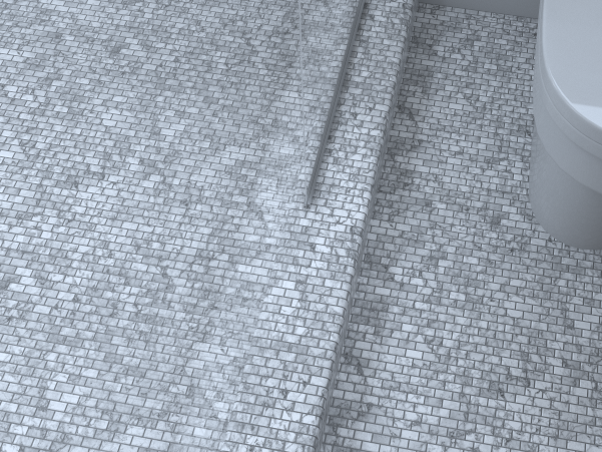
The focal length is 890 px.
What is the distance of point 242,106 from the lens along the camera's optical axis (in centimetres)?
206

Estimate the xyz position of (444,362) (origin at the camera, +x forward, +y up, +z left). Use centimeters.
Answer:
(159, -25, -26)

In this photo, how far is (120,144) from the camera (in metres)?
2.06

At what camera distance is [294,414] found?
1.43 meters

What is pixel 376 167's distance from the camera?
68.4 inches

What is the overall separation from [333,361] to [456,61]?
88cm

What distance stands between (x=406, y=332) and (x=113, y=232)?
0.70m

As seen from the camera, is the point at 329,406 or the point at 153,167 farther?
the point at 153,167

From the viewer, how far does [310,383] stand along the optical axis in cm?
146

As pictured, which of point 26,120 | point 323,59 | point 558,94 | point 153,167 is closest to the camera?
point 558,94

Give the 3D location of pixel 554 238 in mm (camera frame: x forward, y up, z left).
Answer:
(1749, -24, -505)

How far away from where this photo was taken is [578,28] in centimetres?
143

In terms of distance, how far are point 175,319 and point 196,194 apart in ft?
0.95

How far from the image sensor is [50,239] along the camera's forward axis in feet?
6.70

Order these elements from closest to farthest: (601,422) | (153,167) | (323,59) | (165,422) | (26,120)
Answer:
(601,422) < (165,422) < (153,167) < (26,120) < (323,59)

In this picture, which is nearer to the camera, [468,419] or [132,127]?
[468,419]

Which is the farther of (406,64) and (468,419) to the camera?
(406,64)

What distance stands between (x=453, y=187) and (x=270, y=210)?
1.45ft

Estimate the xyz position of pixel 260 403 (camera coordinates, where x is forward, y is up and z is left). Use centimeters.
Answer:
(144, -29, 7)

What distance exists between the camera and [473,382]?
1566mm

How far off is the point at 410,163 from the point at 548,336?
1.57ft

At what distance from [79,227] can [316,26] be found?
2.91ft

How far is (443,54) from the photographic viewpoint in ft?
6.78
